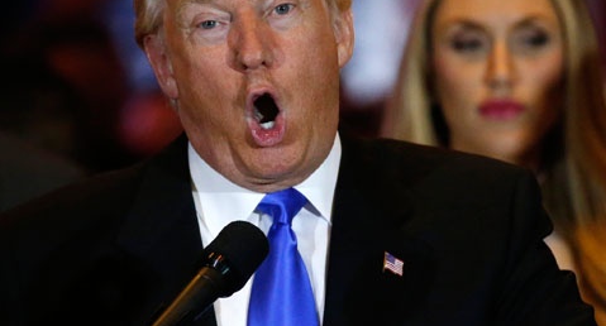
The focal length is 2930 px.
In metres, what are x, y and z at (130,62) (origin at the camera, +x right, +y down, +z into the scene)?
(-0.47, -0.28, 8.02)

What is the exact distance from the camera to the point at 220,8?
486 cm

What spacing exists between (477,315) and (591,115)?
2864mm

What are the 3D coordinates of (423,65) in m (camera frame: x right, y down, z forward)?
(0.31, -0.26, 7.65)

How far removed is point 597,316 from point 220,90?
2.43 metres

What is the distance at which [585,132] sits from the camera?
7413mm

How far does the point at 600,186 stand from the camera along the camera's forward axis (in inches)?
288

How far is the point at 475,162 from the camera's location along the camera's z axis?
5063 mm

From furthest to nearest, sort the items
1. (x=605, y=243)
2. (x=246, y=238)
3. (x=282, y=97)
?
1. (x=605, y=243)
2. (x=282, y=97)
3. (x=246, y=238)

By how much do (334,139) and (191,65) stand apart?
0.98 feet

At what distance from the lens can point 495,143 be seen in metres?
7.40

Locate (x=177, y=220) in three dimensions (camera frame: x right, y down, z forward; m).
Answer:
(-0.21, 0.10, 4.94)

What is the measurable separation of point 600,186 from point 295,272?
8.90 ft

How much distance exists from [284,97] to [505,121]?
2.65 m

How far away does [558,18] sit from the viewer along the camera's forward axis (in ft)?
24.7

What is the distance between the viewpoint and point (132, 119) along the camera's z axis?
803cm

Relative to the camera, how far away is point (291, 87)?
4.79 meters

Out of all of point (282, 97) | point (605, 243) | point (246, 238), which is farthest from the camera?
point (605, 243)

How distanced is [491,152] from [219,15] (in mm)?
2598

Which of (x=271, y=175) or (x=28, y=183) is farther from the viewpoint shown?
(x=28, y=183)

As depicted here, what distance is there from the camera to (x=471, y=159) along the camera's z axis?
5087mm

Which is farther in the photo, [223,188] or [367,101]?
[367,101]

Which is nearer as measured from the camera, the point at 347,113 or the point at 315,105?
the point at 315,105
